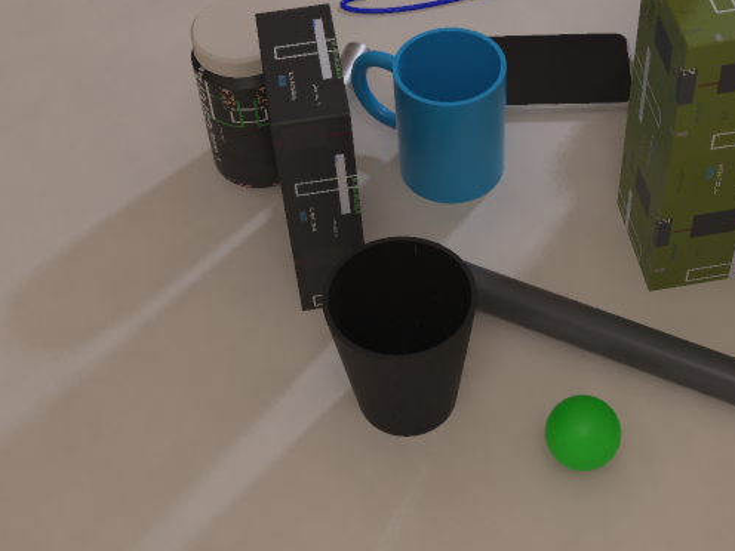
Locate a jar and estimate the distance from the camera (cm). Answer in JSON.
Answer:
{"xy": [234, 89], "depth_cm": 78.1}

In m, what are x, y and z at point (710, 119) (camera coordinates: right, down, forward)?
(0.173, -0.079, 0.677)

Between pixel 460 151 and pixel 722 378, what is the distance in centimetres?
20.3

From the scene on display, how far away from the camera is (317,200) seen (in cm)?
71.9

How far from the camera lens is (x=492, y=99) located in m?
0.781

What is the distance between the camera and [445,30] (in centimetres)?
81.0

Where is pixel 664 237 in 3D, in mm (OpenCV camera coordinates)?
(165, -21, 747)

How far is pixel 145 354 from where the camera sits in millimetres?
781

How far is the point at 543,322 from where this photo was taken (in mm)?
753

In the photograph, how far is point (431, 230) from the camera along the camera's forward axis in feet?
2.706

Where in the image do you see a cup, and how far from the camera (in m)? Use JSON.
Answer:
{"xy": [402, 319], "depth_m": 0.745}

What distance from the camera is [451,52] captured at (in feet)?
2.702

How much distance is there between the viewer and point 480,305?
76.8 cm
